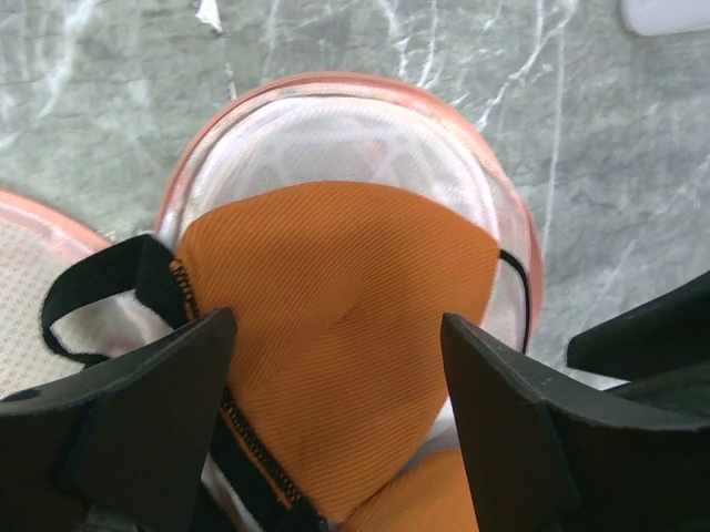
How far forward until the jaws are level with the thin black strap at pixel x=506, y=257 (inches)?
~2.3 inches
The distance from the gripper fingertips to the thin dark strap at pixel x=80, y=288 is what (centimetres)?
~8.7 centimetres
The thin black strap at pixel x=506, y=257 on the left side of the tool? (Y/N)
N
